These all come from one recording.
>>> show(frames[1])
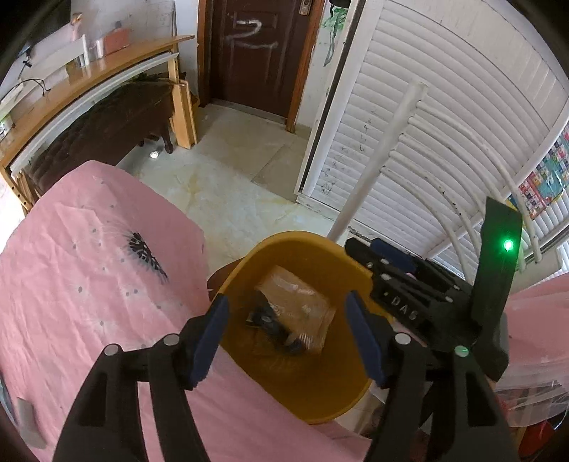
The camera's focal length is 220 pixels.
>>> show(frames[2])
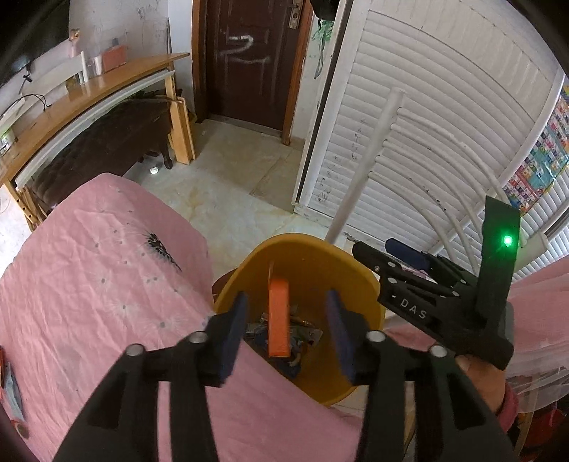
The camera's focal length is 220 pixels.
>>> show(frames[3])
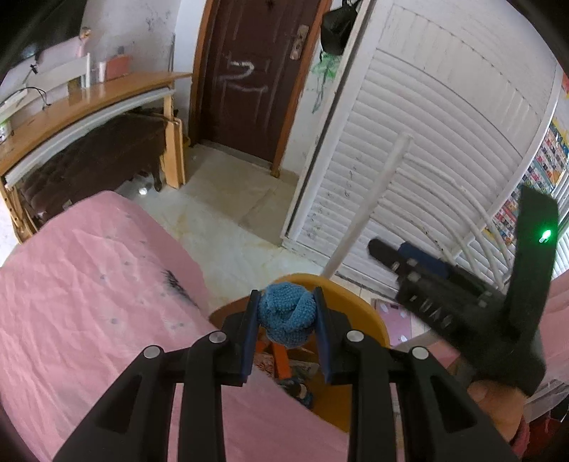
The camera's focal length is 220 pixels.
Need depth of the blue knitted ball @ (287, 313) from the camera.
97 mm.
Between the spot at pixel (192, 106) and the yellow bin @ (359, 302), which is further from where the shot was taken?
The spot at pixel (192, 106).
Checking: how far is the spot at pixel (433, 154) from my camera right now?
582 mm.
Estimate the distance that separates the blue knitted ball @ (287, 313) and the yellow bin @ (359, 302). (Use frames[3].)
240 mm.
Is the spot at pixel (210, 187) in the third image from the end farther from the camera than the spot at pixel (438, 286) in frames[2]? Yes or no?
Yes.
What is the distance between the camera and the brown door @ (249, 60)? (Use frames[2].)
1125 mm.
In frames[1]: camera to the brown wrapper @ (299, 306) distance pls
369 mm.
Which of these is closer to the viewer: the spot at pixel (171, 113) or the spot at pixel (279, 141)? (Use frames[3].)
The spot at pixel (171, 113).
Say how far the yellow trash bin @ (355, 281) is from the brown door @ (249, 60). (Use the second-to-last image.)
1602 mm.
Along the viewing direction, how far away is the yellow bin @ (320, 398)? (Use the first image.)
247 mm.
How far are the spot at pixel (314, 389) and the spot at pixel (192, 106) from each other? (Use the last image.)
1936 mm.
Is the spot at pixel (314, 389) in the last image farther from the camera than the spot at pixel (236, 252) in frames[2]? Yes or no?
No.
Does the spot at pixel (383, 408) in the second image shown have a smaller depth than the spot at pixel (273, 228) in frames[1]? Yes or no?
Yes.
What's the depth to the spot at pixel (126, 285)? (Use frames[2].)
135 mm.
